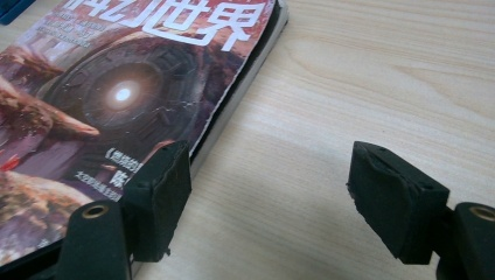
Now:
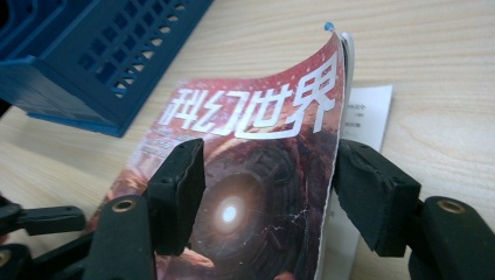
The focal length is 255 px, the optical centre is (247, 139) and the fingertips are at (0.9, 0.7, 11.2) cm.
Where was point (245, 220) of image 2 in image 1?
[137, 101]
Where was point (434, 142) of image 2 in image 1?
[303, 61]
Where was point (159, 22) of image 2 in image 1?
out of view
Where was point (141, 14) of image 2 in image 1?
out of view
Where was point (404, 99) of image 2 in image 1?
[293, 27]
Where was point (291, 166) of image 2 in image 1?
[193, 67]
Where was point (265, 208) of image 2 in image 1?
[160, 94]
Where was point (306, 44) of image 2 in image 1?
out of view
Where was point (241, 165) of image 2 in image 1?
[143, 56]
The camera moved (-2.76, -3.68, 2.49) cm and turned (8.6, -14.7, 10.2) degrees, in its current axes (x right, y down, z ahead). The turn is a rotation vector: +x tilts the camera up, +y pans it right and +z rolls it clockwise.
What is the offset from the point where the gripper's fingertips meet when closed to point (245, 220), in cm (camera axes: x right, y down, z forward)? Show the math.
Match in image 1: (137, 101)
Lens distortion: small
Without the rotation = (137, 101) rotated by (-8.6, 14.7, -10.2) degrees = (207, 154)
Disparity in y = 154 - 220 = -66 px
Pixels from centre = 154 - 139 = 15 px
Depth = (focal length · move down - pixels from centre · move ahead) / disparity = (255 · (-3.68) - 15 · 2.49) / (-66) = (-938.4 - 37.35) / (-66) = -975.75 / (-66) = 14.8 cm
Right of the camera = (x - centre x) · depth / focal length = (245 - 247) · 14.8 / 255 = -0.1 cm
Down from the camera = (y - centre y) · depth / focal length = (220 - 139) · 14.8 / 255 = 4.7 cm
Offset = (right, down, depth) - fingertips = (-0.1, 4.7, 14.8) - (0.9, 0.7, 11.2) = (-1.0, 4.0, 3.6) cm
Between the fingers? no
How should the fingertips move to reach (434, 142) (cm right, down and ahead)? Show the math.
Match in image 1: (303, 61)
Lens distortion: small
Without the rotation = (303, 61) rotated by (-8.6, 14.7, -10.2) degrees = (361, 81)
Disparity in x = 361 - 434 = -73 px
Pixels from centre = 361 - 247 = 114 px
Depth = (focal length · move right - pixels from centre · move ahead) / disparity = (255 · (-2.76) - 114 · 2.49) / (-73) = (-703.8 - 283.86) / (-73) = -987.66 / (-73) = 13.5 cm
Right of the camera ≈ 10.1 cm
Down from the camera ≈ 0.2 cm
Offset = (right, down, depth) - fingertips = (10.1, 0.2, 13.5) - (0.9, 0.7, 11.2) = (9.2, -0.5, 2.3) cm
Between the fingers? no
